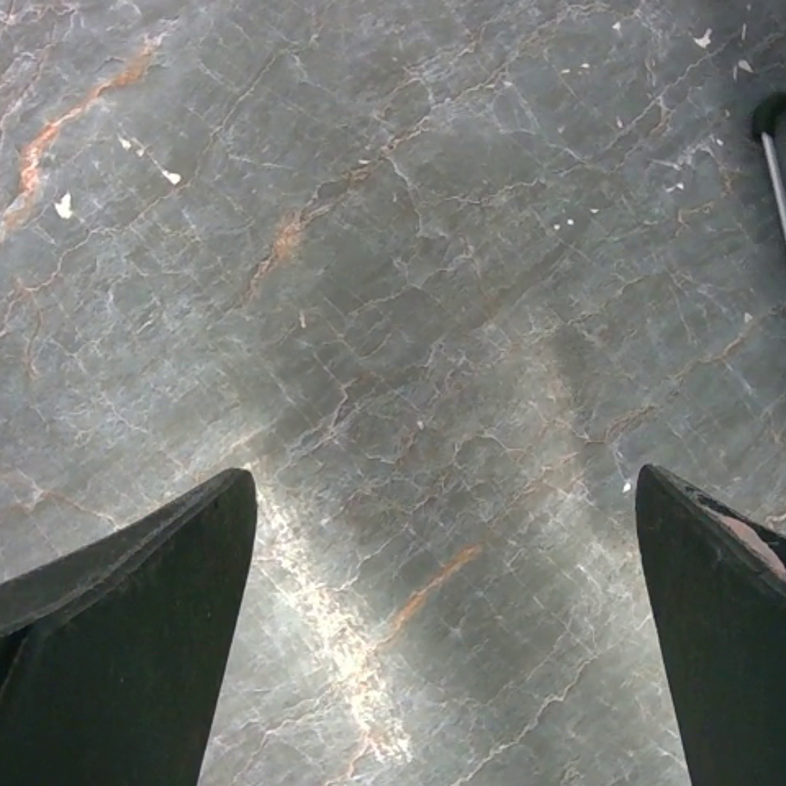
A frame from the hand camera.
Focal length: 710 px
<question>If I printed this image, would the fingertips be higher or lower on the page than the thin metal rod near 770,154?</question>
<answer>Lower.</answer>
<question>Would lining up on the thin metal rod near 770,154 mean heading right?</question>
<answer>Yep.</answer>
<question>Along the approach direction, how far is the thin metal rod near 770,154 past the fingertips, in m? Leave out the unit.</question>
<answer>0.241</answer>
